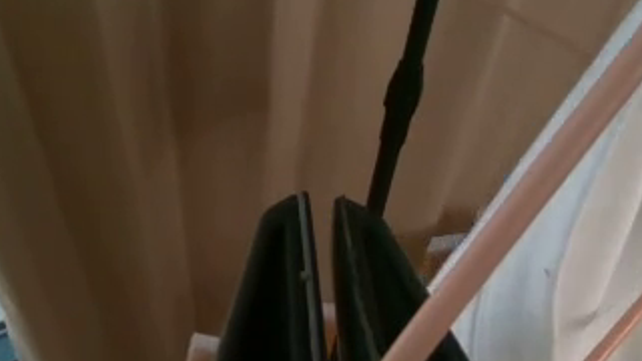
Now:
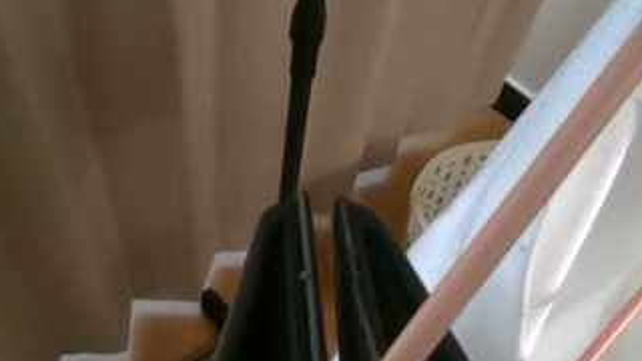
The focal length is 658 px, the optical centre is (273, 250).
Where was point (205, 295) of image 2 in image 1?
hidden
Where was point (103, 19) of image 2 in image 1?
[205, 67]
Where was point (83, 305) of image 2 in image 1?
[149, 337]
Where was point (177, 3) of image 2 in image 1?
[277, 58]
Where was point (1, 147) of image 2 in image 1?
[94, 179]
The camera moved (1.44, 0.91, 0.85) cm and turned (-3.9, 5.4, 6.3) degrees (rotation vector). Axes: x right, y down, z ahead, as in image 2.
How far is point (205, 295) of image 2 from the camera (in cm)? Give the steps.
In image 1: hidden, so can't triangulate
Depth by eye ~ 134.7 cm
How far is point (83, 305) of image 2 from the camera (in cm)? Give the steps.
In image 1: (149, 337)
Lens distortion: small
With the camera's turn undone = (149, 337) rotated by (3.9, -5.4, -6.3) degrees = (93, 310)
Parallax in x = 93 - 83 = 10 px
Pixels from centre = 93 - 273 = -180 px
Depth = (focal length * move right - pixels from centre * move ahead) / parallax = (658 * 1.44 - (-180) * 0.85) / 10 = (947.52 - (-153)) / 10 = 1100.52 / 10 = 110.1 cm
